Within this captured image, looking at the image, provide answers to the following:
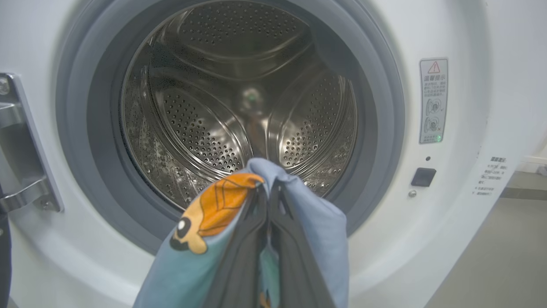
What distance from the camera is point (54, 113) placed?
15.9 centimetres

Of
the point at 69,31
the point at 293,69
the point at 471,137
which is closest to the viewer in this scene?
the point at 69,31

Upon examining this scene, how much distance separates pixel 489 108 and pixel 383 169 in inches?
3.92

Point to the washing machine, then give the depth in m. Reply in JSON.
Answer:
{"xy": [459, 223], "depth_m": 0.226}

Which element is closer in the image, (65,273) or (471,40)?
(471,40)

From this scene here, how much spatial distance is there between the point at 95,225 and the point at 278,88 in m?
0.350

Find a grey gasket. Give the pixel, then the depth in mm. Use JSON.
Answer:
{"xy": [81, 127], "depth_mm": 168}

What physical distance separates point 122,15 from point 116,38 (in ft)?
0.059

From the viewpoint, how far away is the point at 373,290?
259 millimetres

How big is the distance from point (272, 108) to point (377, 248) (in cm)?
30.9

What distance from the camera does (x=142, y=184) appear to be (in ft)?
0.863

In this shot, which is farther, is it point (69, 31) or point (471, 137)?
point (471, 137)

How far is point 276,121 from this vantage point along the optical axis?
46.1 centimetres

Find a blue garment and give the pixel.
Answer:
(318,223)

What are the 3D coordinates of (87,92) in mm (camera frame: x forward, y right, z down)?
(157, -140, -46)

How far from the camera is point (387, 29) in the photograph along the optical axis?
154mm

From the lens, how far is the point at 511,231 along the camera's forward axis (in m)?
0.793

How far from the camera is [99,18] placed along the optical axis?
134 mm

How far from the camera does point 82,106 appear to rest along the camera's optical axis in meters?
0.161

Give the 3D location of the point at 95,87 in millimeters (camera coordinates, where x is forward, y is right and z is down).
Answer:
(161, -138, -51)
